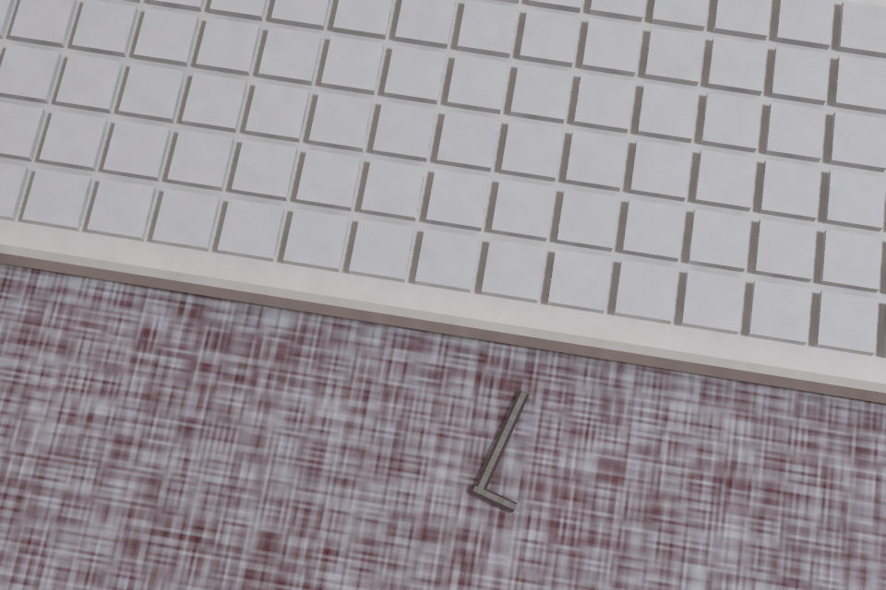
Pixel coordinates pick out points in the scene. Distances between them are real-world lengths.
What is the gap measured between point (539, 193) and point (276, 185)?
0.08m

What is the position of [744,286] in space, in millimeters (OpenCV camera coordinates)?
(86, -2, 380)

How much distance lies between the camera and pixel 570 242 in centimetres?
38.1

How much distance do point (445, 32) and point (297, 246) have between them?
81mm

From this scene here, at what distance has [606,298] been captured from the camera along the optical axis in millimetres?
378

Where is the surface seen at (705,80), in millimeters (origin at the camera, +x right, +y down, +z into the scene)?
(79, -65, 401)

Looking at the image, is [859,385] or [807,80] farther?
[807,80]

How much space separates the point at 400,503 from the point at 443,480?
0.045 ft

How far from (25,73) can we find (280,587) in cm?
16.9

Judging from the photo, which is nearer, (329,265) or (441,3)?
(329,265)

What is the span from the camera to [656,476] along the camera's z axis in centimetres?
37.6

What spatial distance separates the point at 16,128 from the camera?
39.0cm

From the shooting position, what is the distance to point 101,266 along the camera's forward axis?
38.1 centimetres

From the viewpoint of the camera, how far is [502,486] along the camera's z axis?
375 millimetres

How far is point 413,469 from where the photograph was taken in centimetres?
37.6

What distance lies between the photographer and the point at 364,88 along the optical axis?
0.40 m

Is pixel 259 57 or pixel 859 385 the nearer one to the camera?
pixel 859 385
